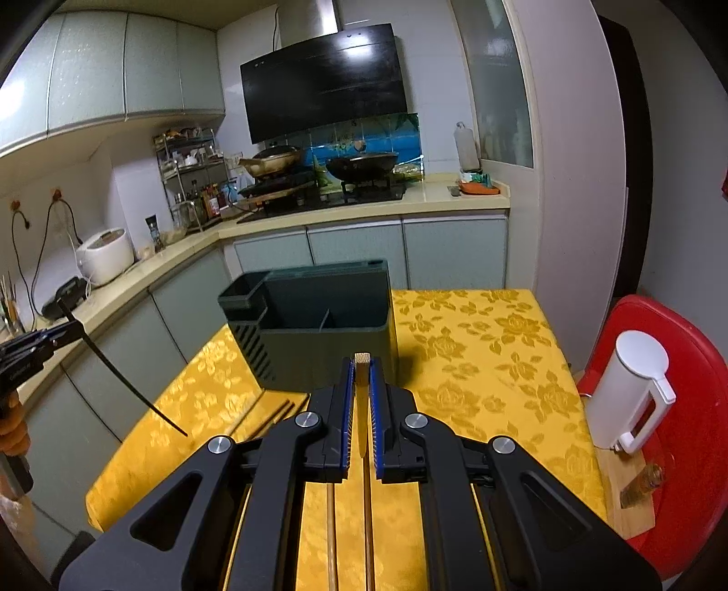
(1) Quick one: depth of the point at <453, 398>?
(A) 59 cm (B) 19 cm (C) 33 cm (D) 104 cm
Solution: (C)
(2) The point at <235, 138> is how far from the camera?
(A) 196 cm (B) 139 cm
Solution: (B)
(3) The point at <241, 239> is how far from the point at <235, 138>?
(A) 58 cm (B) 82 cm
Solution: (B)
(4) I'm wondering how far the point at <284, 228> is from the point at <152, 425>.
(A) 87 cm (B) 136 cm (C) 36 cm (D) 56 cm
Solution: (A)
